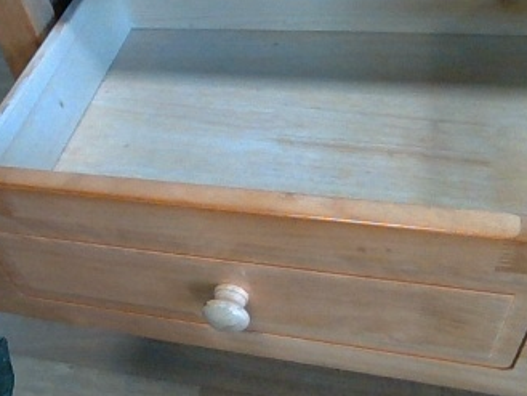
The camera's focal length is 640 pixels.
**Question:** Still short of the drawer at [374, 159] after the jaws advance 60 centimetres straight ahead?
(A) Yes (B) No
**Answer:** B

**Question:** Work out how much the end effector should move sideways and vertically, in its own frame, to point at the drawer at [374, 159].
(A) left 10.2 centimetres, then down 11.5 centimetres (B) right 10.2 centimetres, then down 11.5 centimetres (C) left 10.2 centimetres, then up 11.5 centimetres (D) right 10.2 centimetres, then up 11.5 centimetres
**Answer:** B

